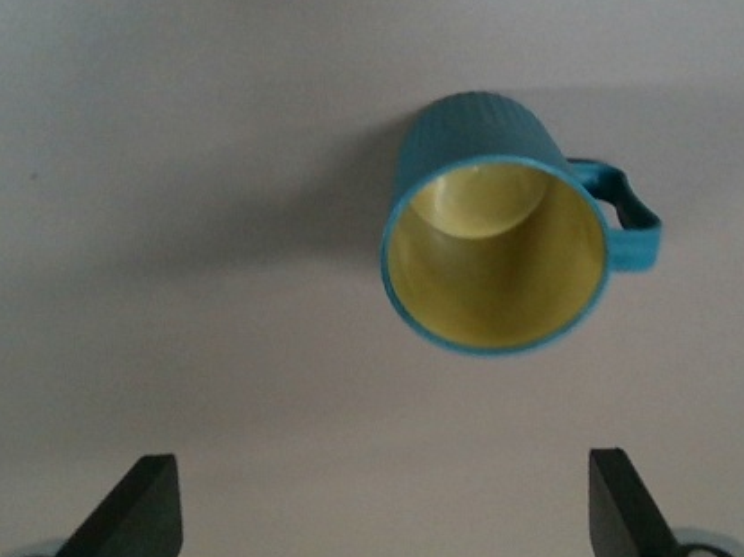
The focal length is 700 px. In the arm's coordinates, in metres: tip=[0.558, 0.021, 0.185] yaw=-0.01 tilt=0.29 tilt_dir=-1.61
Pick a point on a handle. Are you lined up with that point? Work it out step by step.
Handle: at (635, 245)
Going straight down, the gripper lands at: (404, 243)
Offset right in the image ≈ 0.089 m
Offset up in the image ≈ -0.001 m
Image right, in the arm's axes = (cos(yaw), sin(yaw)) = (cos(-0.01), sin(-0.01)) = (1.000, -0.010)
Image up, in the arm's axes = (-sin(yaw), cos(yaw)) = (0.010, 1.000)
Move = offset right × image right + offset up × image up = 0.089 × (1.000, -0.010) + (-0.001) × (0.010, 1.000) = (0.089, -0.002) m
Target = tip + move = (0.558, 0.021) + (0.089, -0.002) = (0.647, 0.019) m
Length of the move = √(0.089² + (-0.002)²) = 0.089 m
Lined up (within 0.02 m)? 0.089 ≥ 0.02, so no
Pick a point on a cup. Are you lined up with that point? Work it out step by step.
Cup: at (504, 250)
Going straight down, the gripper lands at: (404, 243)
Offset right in the image ≈ 0.045 m
Offset up in the image ≈ -0.032 m
Image right, in the arm's axes = (cos(yaw), sin(yaw)) = (cos(-0.01), sin(-0.01)) = (1.000, -0.010)
Image up, in the arm's axes = (-sin(yaw), cos(yaw)) = (0.010, 1.000)
Move = offset right × image right + offset up × image up = 0.045 × (1.000, -0.010) + (-0.032) × (0.010, 1.000) = (0.045, -0.032) m
Target = tip + move = (0.558, 0.021) + (0.045, -0.032) = (0.603, -0.011) m
Length of the move = √(0.045² + (-0.032)²) = 0.055 m
Lined up (within 0.02 m)? 0.055 ≥ 0.02, so no
